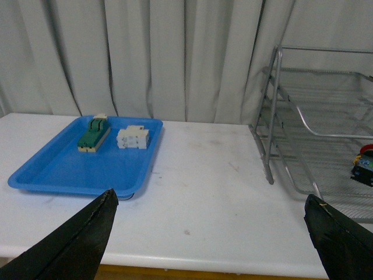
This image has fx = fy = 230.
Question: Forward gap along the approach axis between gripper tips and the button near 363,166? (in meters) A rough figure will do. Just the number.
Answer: 0.23

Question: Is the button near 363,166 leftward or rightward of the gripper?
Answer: right

